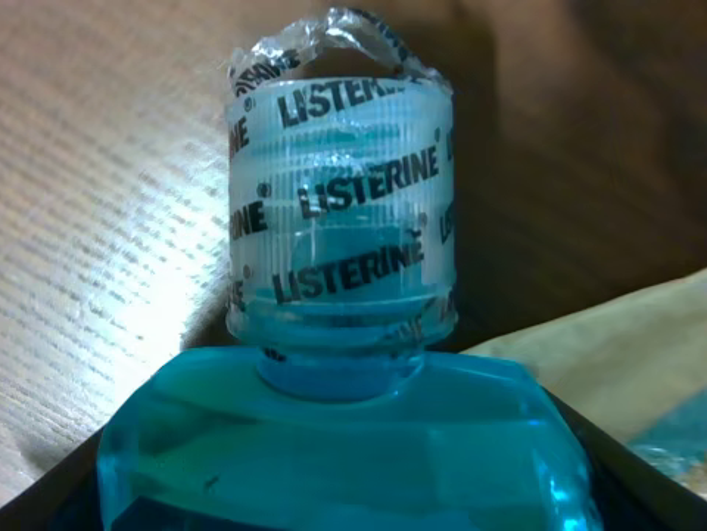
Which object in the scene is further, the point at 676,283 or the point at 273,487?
the point at 676,283

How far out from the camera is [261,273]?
0.07 metres

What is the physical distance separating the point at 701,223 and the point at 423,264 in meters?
0.06

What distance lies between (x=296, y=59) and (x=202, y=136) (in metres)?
0.02

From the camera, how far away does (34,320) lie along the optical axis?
105 mm

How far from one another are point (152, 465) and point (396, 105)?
0.203ft

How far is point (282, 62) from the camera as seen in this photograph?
3.08 inches

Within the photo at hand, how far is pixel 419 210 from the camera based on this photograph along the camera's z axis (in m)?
0.07

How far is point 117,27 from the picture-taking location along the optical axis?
0.273 feet

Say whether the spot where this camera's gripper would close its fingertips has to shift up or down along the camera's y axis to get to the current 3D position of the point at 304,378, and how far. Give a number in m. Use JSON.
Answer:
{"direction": "up", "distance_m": 0.018}

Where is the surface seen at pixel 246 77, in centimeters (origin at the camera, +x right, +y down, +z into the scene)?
(-1.8, -3.1, 7.8)

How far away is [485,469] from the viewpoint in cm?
6.2

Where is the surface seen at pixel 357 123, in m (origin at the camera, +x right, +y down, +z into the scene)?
(0.000, -0.021, 0.070)

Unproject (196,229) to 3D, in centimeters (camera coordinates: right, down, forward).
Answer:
(-3.2, -0.7, 9.6)

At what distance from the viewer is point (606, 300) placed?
0.10 metres

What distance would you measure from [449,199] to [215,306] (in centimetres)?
5.4

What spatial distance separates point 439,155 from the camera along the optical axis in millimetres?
77

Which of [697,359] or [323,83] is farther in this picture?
[697,359]

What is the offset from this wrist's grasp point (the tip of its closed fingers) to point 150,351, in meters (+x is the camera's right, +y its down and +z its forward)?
(-0.040, -0.015, 0.011)

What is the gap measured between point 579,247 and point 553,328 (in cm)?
1.6

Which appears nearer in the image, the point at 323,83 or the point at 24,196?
the point at 323,83

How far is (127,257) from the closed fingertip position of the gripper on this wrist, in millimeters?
55

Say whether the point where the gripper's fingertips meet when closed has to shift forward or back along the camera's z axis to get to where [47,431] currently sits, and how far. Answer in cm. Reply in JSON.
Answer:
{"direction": "forward", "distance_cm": 2.0}

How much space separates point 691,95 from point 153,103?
0.311ft

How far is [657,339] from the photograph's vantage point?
0.10 m
